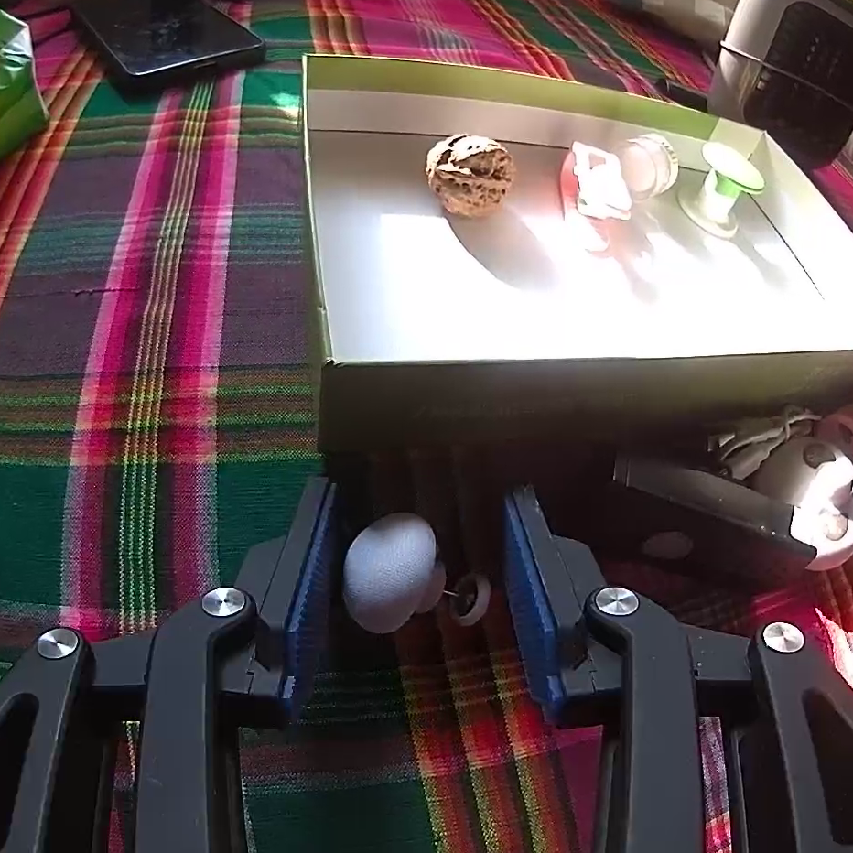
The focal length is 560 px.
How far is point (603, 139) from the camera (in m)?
0.239
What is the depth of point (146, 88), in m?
0.221
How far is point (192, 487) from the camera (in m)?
0.124
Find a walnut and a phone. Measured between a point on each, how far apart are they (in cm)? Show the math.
Walnut: pixel (469, 172), depth ~ 17.9 cm
Phone: pixel (159, 36), depth ~ 24.2 cm
Difference in the image plane ~ 18.7 cm
Depth difference = 24.2 - 17.9 = 6.3 cm
Distance = sqrt(difference in the image plane**2 + depth difference**2) = sqrt(18.7**2 + 6.3**2) = 19.7 cm
